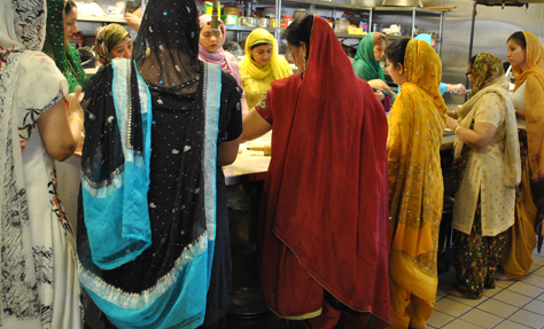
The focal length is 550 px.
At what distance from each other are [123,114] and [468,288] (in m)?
2.55

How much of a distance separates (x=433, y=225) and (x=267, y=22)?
3.94m

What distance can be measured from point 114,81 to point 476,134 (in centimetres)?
219

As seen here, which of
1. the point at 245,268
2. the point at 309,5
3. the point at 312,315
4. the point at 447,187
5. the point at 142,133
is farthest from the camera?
the point at 309,5

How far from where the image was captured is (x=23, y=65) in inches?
71.1

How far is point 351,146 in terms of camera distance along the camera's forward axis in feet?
7.43

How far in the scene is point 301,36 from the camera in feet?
7.27

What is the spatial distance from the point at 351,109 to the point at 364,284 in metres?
0.76

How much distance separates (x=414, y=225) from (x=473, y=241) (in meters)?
0.80

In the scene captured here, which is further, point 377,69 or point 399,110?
point 377,69

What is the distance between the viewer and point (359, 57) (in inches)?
169

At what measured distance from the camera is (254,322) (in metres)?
2.51

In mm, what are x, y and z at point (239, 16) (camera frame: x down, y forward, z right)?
(-1613, 5933, -354)

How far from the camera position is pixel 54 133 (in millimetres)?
1860

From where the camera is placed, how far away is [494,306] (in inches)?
129

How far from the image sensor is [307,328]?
2404 mm

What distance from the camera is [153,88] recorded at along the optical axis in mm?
1756

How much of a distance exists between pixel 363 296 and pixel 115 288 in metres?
1.05

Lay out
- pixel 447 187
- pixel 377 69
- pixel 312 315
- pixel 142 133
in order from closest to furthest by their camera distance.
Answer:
pixel 142 133 < pixel 312 315 < pixel 447 187 < pixel 377 69

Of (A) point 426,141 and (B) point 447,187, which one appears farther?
(B) point 447,187

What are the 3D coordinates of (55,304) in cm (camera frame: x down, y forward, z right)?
(47, 190, -72)

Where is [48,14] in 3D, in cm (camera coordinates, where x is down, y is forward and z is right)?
(-65, 241, -96)
